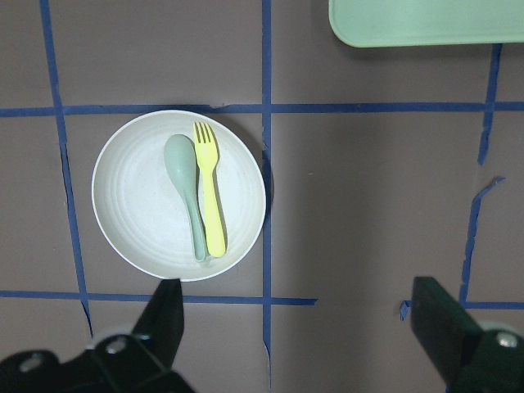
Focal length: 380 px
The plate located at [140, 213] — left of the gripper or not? Yes.
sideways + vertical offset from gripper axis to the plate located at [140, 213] Left by 17.2 centimetres / down by 4.5 centimetres.
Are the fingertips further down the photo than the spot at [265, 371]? No.
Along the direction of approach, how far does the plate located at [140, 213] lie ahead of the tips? About 29.3 centimetres.
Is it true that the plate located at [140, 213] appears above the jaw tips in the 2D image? Yes.
